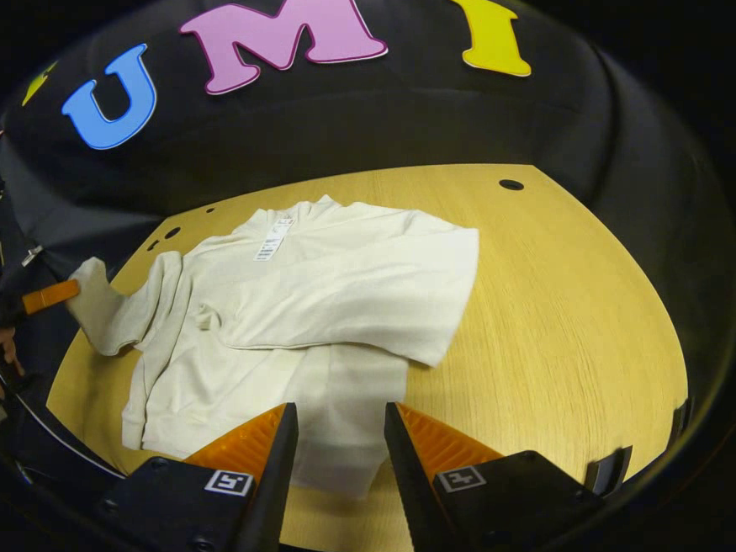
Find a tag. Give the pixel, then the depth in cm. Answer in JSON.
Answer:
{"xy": [272, 240], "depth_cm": 44.3}

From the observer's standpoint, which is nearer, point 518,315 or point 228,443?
point 228,443

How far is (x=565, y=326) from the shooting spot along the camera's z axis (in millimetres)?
228

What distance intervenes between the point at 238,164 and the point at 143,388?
0.570 meters

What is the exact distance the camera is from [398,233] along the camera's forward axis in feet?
1.271

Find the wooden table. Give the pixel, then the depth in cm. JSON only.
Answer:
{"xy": [553, 332], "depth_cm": 22.7}

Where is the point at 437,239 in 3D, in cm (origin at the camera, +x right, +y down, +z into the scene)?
(9.3, -5.5, 34.7)

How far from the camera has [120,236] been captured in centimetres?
55.9

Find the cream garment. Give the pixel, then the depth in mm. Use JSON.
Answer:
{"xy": [267, 349], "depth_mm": 266}

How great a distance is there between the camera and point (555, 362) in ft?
0.664

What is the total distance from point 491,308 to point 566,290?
110mm

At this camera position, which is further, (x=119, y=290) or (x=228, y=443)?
(x=119, y=290)

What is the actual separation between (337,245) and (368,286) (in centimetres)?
13.2

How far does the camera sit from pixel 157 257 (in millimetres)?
423

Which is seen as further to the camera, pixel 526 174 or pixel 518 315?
pixel 526 174

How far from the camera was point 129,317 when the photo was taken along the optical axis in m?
0.352

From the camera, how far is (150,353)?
0.840ft

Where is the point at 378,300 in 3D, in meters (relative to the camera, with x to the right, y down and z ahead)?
(0.010, 0.027, 0.261)

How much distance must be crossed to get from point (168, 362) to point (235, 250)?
0.253 metres

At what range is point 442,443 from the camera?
94 millimetres
